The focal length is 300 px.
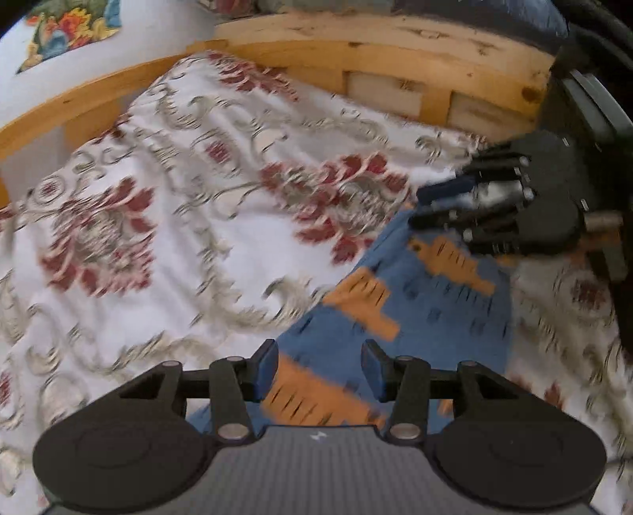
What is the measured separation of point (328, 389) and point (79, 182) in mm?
426

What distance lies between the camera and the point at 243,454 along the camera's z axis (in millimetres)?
50

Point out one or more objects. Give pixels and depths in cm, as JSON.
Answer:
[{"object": "floral bedspread", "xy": [190, 237], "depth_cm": 28.0}, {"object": "wooden bed rail", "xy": [395, 59], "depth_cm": 37.0}]

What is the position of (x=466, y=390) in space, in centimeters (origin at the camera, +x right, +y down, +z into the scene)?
(4.3, 3.4, 7.3)

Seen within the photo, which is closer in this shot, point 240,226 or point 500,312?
point 500,312

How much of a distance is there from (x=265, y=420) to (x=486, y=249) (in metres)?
0.187

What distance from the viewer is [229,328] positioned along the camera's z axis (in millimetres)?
223

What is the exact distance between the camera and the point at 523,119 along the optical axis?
0.336 meters

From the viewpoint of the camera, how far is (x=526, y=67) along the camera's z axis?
0.932ft

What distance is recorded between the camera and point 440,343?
0.208 meters

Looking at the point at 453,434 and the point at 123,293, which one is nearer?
the point at 453,434

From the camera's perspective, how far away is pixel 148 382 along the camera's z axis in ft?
0.249

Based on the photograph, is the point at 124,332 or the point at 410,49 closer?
the point at 124,332

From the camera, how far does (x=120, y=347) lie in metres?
0.206

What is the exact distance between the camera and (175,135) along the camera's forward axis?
339mm

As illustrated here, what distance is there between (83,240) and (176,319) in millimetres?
145

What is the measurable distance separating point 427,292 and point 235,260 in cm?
17.9

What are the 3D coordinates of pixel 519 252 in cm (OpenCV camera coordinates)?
(13.1, -1.3, 16.2)
